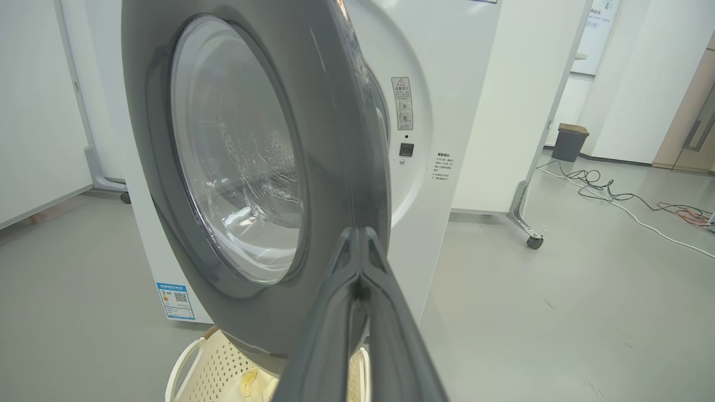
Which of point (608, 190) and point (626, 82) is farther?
point (626, 82)

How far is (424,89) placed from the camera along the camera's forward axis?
16.43 inches

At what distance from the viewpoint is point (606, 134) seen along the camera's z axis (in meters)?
2.786

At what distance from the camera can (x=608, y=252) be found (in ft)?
3.699

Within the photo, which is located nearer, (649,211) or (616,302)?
(616,302)

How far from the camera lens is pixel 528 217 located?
1.399m

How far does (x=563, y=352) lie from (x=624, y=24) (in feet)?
11.364

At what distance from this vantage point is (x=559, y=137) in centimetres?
286.0

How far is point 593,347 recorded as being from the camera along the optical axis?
2.249ft

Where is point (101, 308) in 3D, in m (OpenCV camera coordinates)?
(-0.637, 0.281, 0.660)

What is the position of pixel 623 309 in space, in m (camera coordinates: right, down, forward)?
(0.833, 0.354, 0.821)

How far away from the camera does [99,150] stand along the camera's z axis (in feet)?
3.738

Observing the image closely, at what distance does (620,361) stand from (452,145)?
73.8 centimetres

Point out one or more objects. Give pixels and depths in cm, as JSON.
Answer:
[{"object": "dark bin", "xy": [569, 143], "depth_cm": 278.4}]

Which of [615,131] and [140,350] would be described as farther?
[615,131]

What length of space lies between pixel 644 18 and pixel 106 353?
412.0cm

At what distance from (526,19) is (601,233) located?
3.488 feet

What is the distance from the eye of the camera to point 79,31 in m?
0.941
